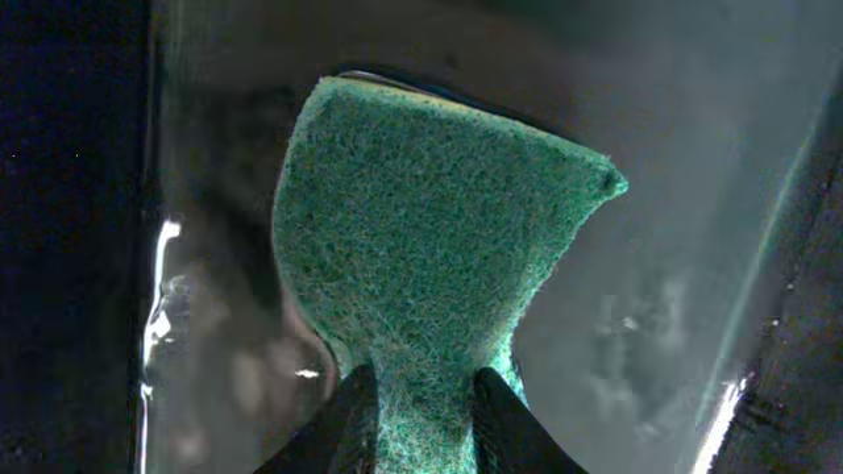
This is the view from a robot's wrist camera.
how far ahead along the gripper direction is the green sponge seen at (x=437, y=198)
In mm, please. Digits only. 7
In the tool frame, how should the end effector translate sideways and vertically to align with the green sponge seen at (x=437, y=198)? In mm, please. 3 to the right and 43 up
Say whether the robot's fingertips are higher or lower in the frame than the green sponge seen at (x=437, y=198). lower
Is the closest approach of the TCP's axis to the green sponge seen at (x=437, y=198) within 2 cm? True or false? false
